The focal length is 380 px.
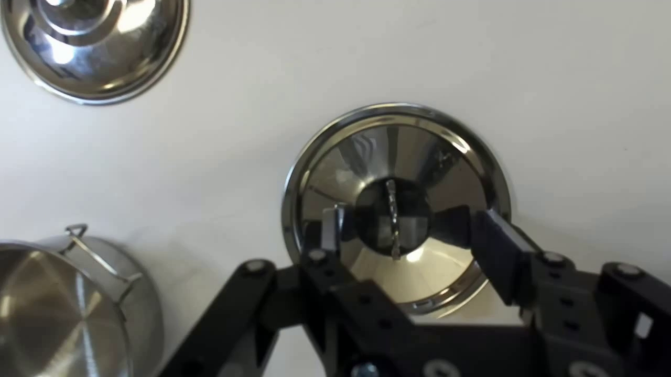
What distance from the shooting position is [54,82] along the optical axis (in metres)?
0.183

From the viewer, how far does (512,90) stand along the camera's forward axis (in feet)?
0.540

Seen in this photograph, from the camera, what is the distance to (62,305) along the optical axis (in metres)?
0.194

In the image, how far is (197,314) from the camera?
0.189m

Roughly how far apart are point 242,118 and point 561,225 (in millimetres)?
150

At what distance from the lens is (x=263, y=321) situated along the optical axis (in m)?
0.104

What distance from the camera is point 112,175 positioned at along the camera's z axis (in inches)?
7.37

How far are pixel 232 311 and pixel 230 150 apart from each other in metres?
0.100

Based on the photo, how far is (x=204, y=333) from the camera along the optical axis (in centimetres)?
8.9

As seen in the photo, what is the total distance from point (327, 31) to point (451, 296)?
13.1cm

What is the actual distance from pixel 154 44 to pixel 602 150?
8.00 inches

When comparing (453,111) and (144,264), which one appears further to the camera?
(144,264)

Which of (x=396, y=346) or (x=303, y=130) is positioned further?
(x=303, y=130)

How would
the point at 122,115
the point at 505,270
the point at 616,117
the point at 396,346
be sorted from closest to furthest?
1. the point at 396,346
2. the point at 505,270
3. the point at 616,117
4. the point at 122,115

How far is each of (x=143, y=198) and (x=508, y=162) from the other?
0.170 m

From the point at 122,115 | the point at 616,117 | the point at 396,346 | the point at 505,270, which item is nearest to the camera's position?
the point at 396,346

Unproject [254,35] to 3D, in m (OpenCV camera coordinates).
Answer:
(-0.037, -0.070, 0.173)

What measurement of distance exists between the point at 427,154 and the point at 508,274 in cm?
5.9

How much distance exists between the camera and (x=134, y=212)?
188 millimetres

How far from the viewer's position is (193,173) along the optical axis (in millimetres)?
183

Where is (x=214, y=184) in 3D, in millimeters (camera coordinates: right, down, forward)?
(-58, -3, 182)

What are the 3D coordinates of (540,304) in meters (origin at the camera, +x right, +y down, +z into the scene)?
(0.051, 0.029, 0.097)
